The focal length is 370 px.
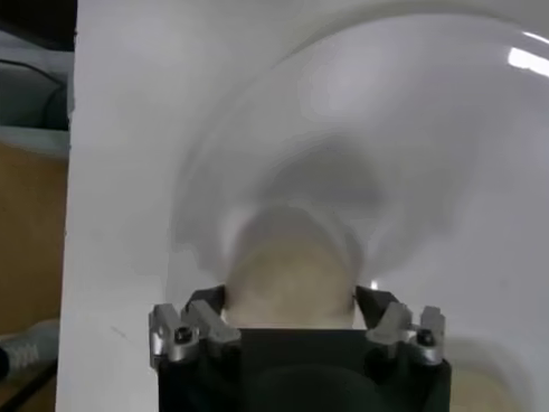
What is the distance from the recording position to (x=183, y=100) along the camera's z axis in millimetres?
247

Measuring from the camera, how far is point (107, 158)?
0.252 m

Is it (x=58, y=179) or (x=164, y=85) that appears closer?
(x=164, y=85)

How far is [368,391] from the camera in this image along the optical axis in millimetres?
124

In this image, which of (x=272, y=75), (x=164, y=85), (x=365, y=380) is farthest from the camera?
(x=164, y=85)

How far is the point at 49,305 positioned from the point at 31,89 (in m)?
0.599

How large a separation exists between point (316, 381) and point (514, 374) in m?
0.175

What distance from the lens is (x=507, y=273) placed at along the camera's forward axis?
0.749ft

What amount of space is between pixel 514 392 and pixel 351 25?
25.6 cm

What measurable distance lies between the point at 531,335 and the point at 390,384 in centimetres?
15.5

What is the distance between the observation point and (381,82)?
0.217 metres

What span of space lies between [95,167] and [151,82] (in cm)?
7.0

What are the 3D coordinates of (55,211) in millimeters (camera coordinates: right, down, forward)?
(-617, 14, 1024)

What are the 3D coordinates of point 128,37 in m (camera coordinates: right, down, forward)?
(-0.100, -0.115, 0.250)

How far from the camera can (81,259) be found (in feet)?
0.837

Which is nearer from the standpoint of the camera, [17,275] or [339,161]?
[339,161]

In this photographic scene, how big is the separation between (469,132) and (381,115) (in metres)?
0.055

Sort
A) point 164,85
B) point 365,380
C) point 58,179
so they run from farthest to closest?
point 58,179 → point 164,85 → point 365,380

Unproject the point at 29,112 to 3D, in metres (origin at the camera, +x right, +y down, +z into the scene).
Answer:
(-0.538, -0.205, 0.797)

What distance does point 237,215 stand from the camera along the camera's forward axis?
230mm

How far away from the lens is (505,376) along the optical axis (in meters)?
0.229

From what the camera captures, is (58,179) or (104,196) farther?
(58,179)

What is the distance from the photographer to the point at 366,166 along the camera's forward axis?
0.754ft
